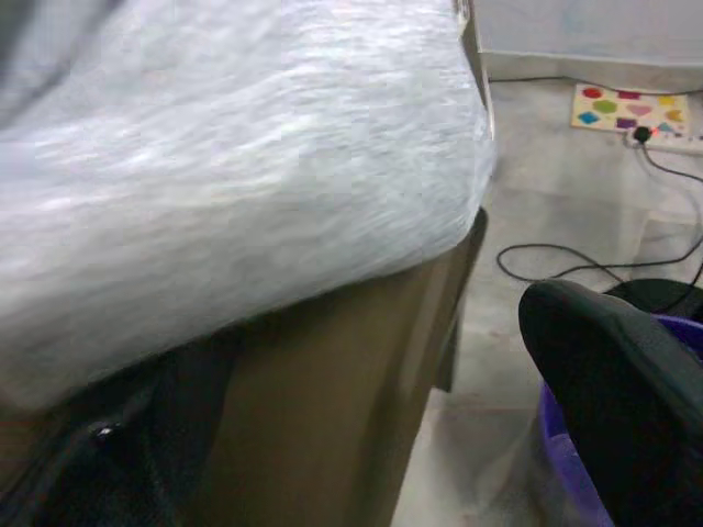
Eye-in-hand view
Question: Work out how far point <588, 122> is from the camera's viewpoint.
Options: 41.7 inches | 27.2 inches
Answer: 41.7 inches

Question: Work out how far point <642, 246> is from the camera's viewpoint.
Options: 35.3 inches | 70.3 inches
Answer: 35.3 inches

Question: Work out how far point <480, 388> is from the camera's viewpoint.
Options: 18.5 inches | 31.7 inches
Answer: 31.7 inches

